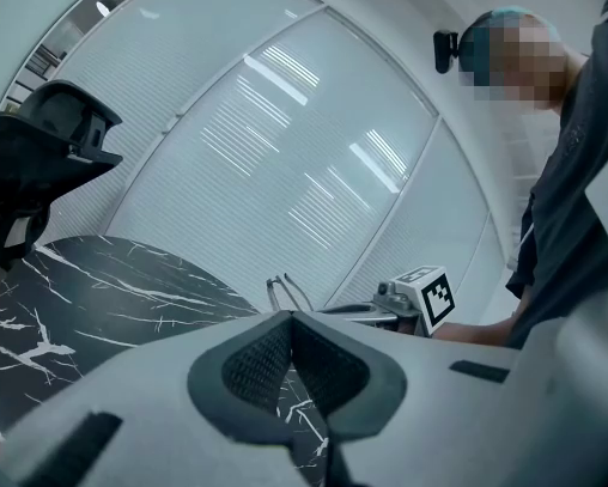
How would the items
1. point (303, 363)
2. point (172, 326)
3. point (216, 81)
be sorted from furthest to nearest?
point (216, 81) > point (172, 326) > point (303, 363)

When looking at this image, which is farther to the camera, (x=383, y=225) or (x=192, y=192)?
(x=383, y=225)

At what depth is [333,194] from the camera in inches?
32.20

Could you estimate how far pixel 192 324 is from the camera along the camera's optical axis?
40.0 centimetres

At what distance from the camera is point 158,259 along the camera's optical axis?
0.504 meters

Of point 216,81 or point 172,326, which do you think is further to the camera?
point 216,81

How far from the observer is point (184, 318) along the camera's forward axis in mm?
396

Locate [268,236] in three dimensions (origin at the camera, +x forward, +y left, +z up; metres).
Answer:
(0.764, 0.151, 0.030)

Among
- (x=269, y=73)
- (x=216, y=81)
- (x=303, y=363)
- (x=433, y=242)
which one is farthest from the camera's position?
(x=433, y=242)

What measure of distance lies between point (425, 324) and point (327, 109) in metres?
0.926

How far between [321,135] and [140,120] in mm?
831

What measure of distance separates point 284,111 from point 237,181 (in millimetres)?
387

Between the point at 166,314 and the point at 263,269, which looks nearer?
the point at 166,314

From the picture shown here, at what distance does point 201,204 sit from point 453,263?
1.713 meters

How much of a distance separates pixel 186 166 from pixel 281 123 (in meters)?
0.457

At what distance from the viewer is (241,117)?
0.641 metres

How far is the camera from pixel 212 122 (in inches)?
24.00

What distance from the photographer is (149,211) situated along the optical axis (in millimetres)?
598

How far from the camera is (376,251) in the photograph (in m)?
0.945

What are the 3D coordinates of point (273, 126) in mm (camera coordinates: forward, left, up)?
(686, 128, 513)

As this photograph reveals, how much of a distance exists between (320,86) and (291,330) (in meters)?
1.029

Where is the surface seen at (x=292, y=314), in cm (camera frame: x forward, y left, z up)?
(10.6, 0.6, -4.3)

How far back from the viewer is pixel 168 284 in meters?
0.451
